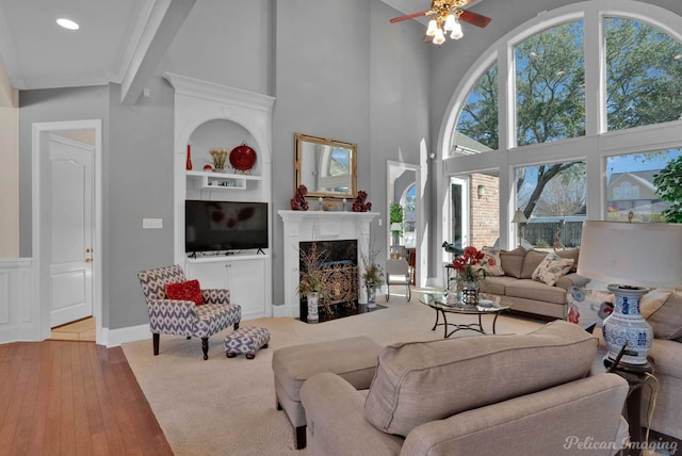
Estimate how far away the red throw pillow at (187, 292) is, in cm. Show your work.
Opposite edges: (165, 292), (202, 293)
Real span: about 38.2 cm
Span in the image = sqrt((202 - 165)^2 + (293 - 292)^2) = 37 px
Focal length: about 360 px
Distance = focal length * real span / span in the image = 360 * 38.2 / 37 = 371.7 cm
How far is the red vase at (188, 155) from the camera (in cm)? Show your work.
Opposite edges: (189, 144), (189, 170)
Real span: about 32.9 cm
Span in the image = 170 - 144 = 26 px
Distance = focal length * real span / span in the image = 360 * 32.9 / 26 = 455.5 cm
